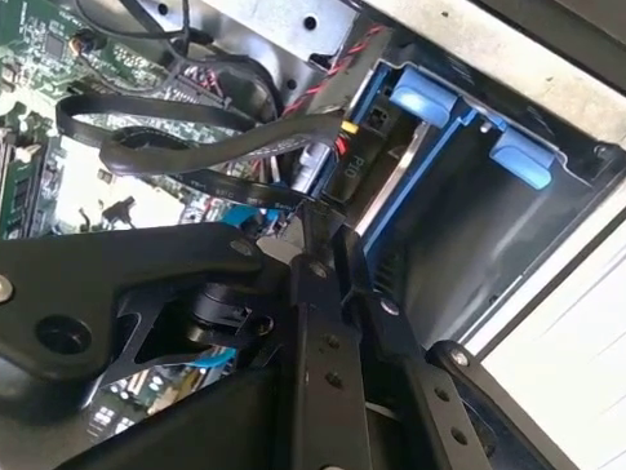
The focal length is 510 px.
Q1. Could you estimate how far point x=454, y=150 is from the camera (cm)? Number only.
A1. 28.3

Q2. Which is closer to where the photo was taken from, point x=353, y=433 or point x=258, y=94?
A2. point x=353, y=433

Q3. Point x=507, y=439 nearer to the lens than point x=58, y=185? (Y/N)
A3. Y

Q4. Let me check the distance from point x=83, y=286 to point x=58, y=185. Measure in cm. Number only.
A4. 29.3

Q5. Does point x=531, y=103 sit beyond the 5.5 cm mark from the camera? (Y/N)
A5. Y

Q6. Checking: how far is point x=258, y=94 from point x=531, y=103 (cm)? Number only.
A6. 18.6

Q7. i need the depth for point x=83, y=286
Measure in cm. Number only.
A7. 8.2

